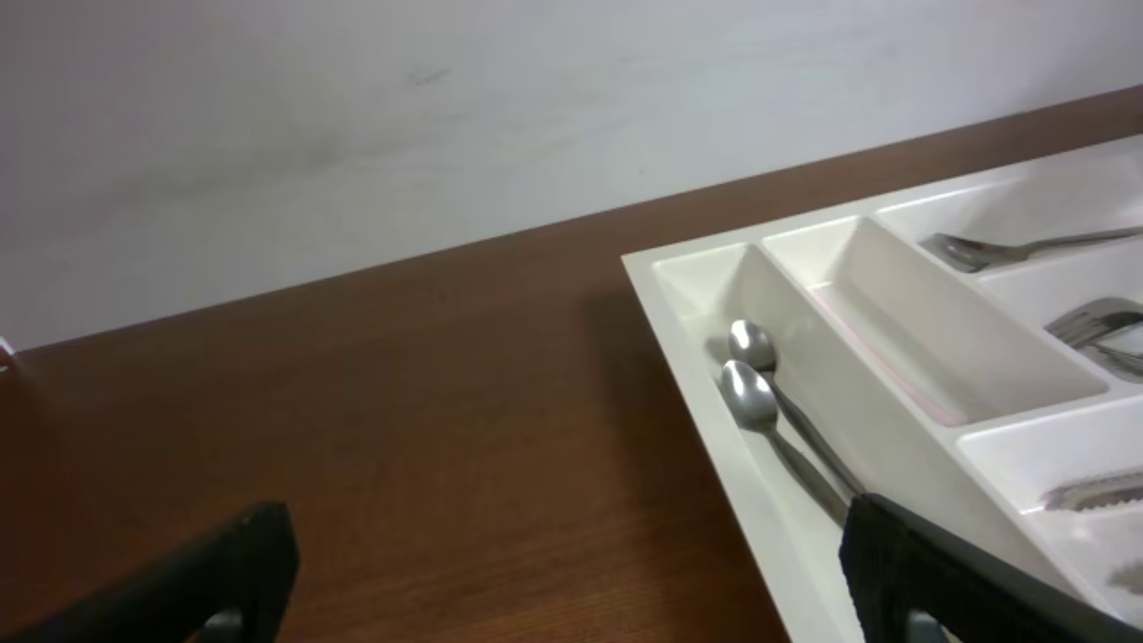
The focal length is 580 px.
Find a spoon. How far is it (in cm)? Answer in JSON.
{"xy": [747, 392], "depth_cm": 32.5}
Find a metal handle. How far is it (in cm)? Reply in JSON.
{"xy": [799, 420], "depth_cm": 32.4}
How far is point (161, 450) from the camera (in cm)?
42.1
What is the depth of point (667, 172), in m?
0.61
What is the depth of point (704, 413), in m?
0.28
